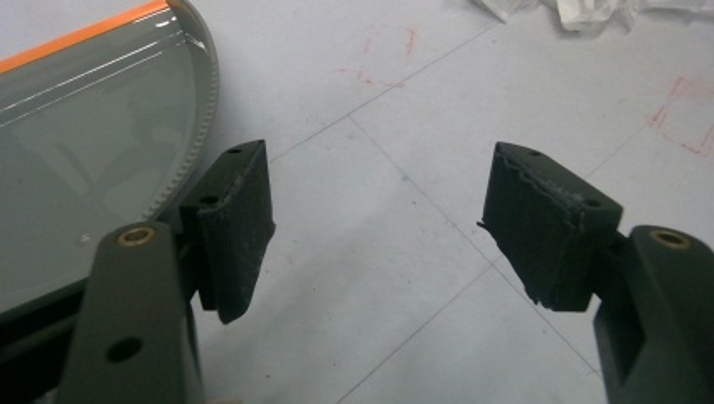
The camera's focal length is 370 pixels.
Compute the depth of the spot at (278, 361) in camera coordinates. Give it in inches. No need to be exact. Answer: 5 in
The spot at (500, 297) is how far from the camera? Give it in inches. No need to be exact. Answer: 5 in
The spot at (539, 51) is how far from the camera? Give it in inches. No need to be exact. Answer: 8 in
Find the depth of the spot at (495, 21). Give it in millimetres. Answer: 205 mm
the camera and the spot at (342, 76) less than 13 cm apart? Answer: No
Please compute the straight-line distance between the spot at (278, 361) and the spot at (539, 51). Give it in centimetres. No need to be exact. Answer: 20 cm
